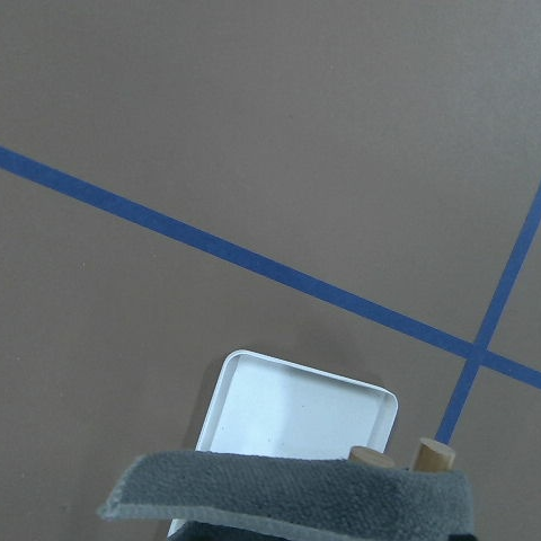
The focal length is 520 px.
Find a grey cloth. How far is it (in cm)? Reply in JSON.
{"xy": [296, 500], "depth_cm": 16.1}
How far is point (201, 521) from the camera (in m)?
0.16
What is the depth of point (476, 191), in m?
0.32
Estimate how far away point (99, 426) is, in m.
0.28
